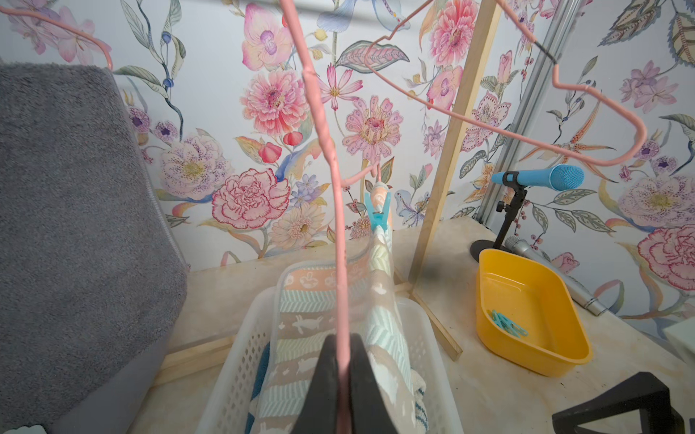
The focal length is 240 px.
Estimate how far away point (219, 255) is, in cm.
54.4
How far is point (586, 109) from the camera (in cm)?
59.9
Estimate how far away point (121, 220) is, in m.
0.29
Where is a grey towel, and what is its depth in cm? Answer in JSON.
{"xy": [92, 268], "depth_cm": 28.2}
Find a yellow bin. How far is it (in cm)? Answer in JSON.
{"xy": [522, 290], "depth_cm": 57.1}
